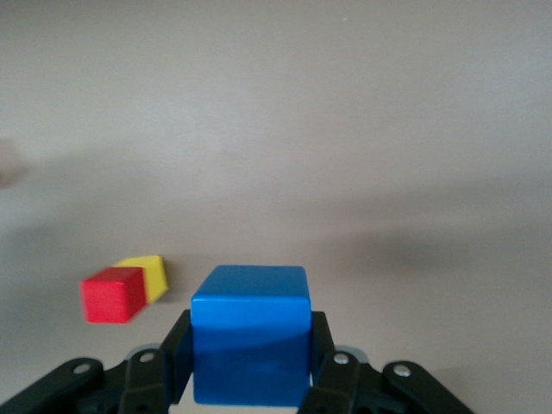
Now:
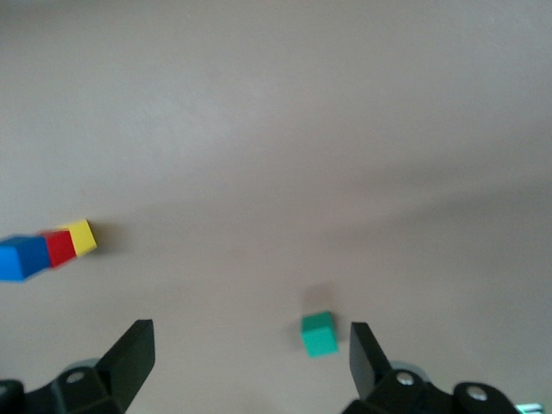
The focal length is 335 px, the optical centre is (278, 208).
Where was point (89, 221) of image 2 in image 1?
[162, 257]
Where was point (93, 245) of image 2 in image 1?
[165, 287]
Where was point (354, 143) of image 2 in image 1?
[534, 198]
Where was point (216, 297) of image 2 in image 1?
hidden
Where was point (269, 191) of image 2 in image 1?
[413, 245]
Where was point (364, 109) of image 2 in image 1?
out of view
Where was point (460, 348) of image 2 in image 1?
out of view
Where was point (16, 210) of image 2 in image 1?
[70, 233]
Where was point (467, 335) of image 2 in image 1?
out of view
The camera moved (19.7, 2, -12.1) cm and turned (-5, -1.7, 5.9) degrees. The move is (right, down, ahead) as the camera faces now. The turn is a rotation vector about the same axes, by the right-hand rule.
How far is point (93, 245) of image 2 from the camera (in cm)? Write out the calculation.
Match in image 1: (165, 287)
Lens distortion: small
With the camera's turn undone = (165, 287) rotated by (5, 1.7, -5.9) degrees = (185, 266)
Shift in x = 185 - 93 = 92 px
Pixels from centre = 185 - 278 = -93 px
Depth = (focal length · move right - pixels from centre · move ahead) / shift = (335 · 19.7 - (-93) · (-12.1)) / 92 = (6599.5 - 1125.3) / 92 = 5474.2 / 92 = 59.5 cm
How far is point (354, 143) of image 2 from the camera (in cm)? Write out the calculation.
Match in image 1: (534, 198)
Lens distortion: small
With the camera's turn undone = (534, 198) rotated by (5, 1.7, -5.9) degrees = (549, 140)
Shift in x = 549 - 354 = 195 px
Pixels from centre = 549 - 278 = 271 px
Depth = (focal length · move right - pixels from centre · move ahead) / shift = (335 · 19.7 - 271 · (-12.1)) / 195 = (6599.5 - (-3279.1)) / 195 = 9878.6 / 195 = 50.7 cm
